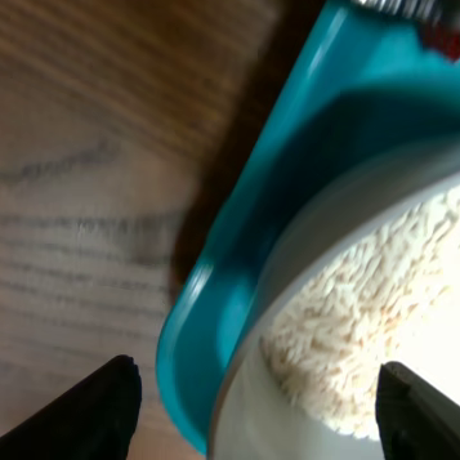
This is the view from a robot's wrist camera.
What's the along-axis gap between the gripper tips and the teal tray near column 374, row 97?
1.0 in.

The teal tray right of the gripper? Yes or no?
Yes.

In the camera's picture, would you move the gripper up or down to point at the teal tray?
Up.

